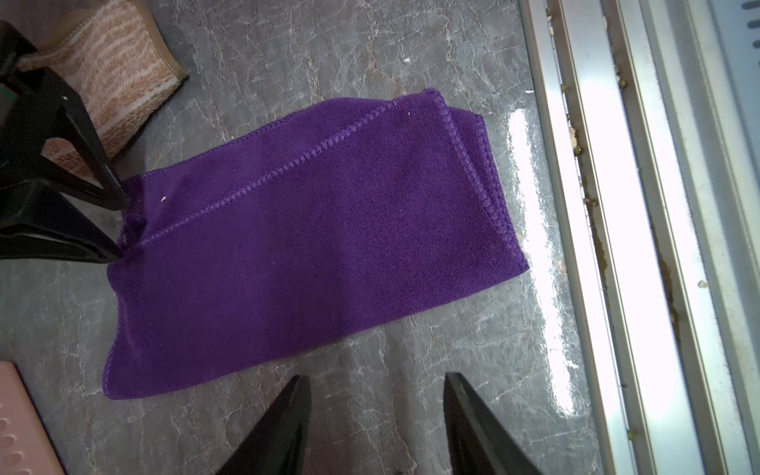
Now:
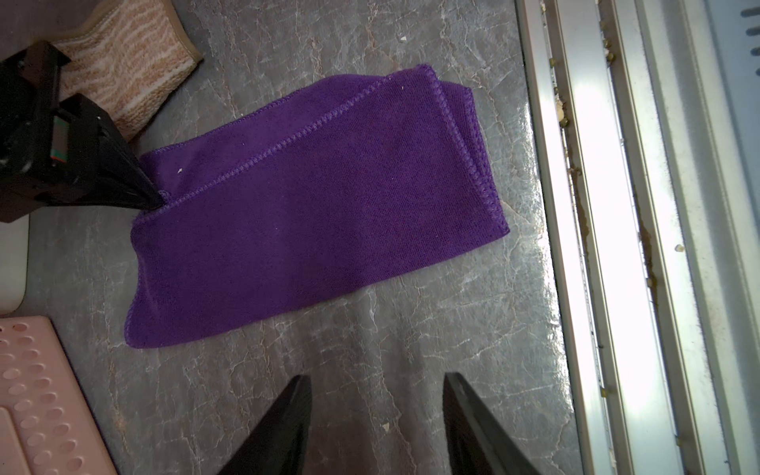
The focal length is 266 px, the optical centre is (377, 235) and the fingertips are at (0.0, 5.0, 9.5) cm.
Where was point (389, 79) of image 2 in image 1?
[395, 104]
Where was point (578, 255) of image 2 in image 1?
[598, 290]
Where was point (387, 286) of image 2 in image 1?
[398, 325]
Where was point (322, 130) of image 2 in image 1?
[322, 157]
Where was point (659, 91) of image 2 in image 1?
[675, 121]
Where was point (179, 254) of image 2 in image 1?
[165, 291]
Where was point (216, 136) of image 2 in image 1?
[204, 161]
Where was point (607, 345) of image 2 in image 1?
[630, 384]
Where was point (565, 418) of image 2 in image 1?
[591, 465]
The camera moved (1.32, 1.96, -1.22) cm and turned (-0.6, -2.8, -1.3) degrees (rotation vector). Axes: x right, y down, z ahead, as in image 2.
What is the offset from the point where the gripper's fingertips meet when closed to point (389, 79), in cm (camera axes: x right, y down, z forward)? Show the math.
Match in image 1: (395, 104)
Lens distortion: small
Corrected for the turn = (395, 104) rotated by (0.6, 2.8, 1.3) degrees = (411, 100)
Shift in x = 411 - 389 = 22 px
Pixels from centre = 411 - 377 = 34 px
Depth = (focal length · move right - pixels from centre · move ahead) / shift = (266 · 1.32 - 34 · (-1.22)) / 22 = (351.12 - (-41.48)) / 22 = 392.6 / 22 = 17.8 cm
Right of the camera ≈ 0.8 cm
Down from the camera ≈ -9.8 cm
Offset = (right, down, depth) - fingertips = (0.8, -9.8, 17.8) - (0.0, 5.0, 9.5) = (0.8, -14.8, 8.3) cm
Between the fingers? no
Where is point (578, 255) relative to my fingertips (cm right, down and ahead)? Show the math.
Match in image 1: (598, 290)
Lens distortion: small
Corrected for the turn = (598, 290) rotated by (0.6, 2.8, 1.3) degrees = (619, 295)
Shift in x = 619 - 578 = 41 px
Pixels from centre = 619 - 377 = 242 px
Depth = (focal length · move right - pixels from centre · move ahead) / shift = (266 · 1.32 - 242 · (-1.22)) / 41 = (351.12 - (-295.24)) / 41 = 646.36 / 41 = 15.8 cm
Right of the camera = (x - centre x) · depth / focal length = (578 - 377) · 15.8 / 266 = 11.9 cm
Down from the camera = (y - centre y) · depth / focal length = (255 - 235) · 15.8 / 266 = 1.2 cm
Offset = (right, down, depth) - fingertips = (11.9, 1.2, 15.8) - (0.0, 5.0, 9.5) = (11.9, -3.8, 6.3) cm
Between the fingers? no
